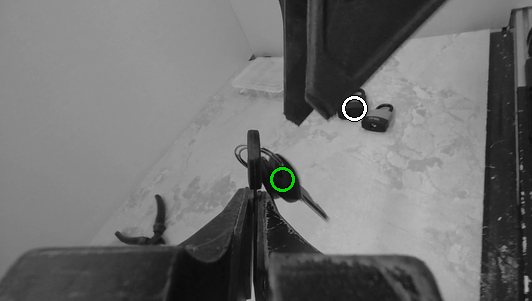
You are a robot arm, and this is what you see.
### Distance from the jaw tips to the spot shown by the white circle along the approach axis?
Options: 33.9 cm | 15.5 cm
33.9 cm

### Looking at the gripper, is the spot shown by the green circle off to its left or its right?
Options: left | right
right

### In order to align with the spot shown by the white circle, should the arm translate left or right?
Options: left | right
right

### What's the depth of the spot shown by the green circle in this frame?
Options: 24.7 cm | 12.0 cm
12.0 cm

